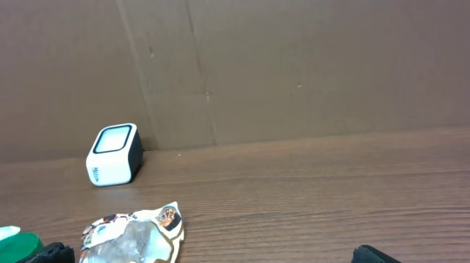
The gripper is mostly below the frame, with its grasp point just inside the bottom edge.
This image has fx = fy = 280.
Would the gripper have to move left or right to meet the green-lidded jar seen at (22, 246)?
left
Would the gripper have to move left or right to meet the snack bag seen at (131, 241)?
left
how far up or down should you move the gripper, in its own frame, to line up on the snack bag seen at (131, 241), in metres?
down 0.175 m
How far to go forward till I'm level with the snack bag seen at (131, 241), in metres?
approximately 0.204 m
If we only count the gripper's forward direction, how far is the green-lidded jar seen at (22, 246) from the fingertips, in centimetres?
approximately 15.4 cm
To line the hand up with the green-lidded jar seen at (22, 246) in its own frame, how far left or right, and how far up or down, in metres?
left 0.206 m / down 0.137 m
